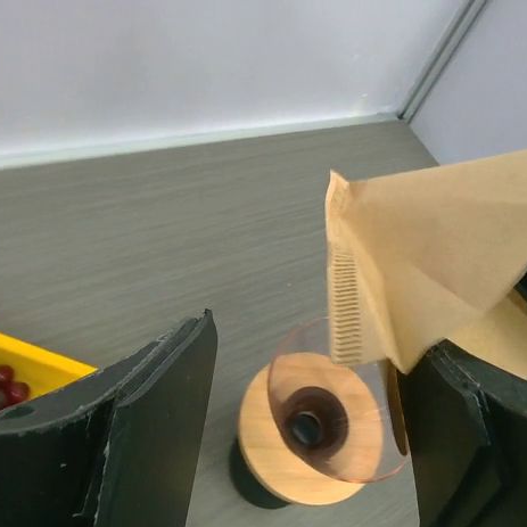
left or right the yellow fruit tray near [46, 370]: Left
